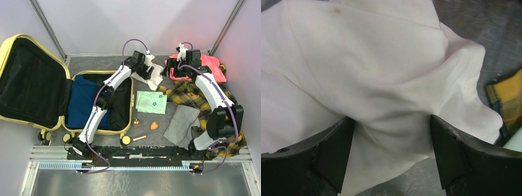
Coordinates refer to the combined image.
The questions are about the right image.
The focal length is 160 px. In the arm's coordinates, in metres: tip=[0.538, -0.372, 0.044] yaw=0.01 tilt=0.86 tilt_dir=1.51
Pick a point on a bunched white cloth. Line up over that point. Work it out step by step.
Bunched white cloth: at (384, 73)
Going straight down, the gripper lands at: (391, 118)
Error right in the image ≈ -0.007 m
Error up in the image ≈ 0.039 m
Image right, in the arm's axes = (cos(yaw), sin(yaw)) = (cos(0.01), sin(0.01)) = (1.000, 0.010)
Image up, in the arm's axes = (-sin(yaw), cos(yaw)) = (-0.010, 1.000)
Move = error right · image right + error up · image up = -0.007 · (1.000, 0.010) + 0.039 · (-0.010, 1.000) = (-0.007, 0.039) m
Goal = tip + move = (0.538, -0.372) + (-0.007, 0.039) = (0.531, -0.333) m
Distance to move = √((-0.007)² + 0.039²) = 0.040 m
Lined up before moving (within 0.02 m)? 0.040 ≥ 0.02, so no
